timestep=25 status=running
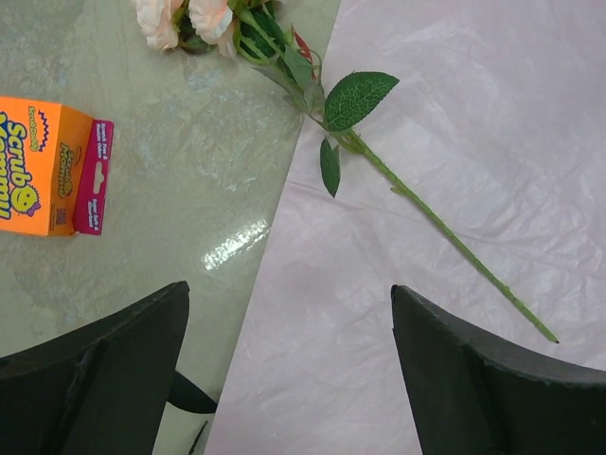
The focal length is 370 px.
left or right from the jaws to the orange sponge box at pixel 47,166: Left
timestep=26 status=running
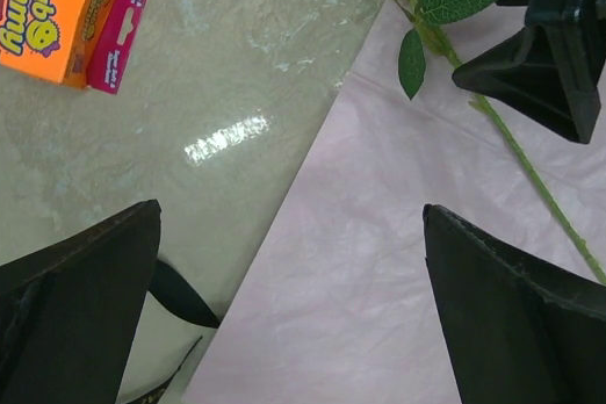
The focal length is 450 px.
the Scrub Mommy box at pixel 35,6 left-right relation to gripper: Left
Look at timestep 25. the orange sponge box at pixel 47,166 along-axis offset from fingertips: 14.4 cm
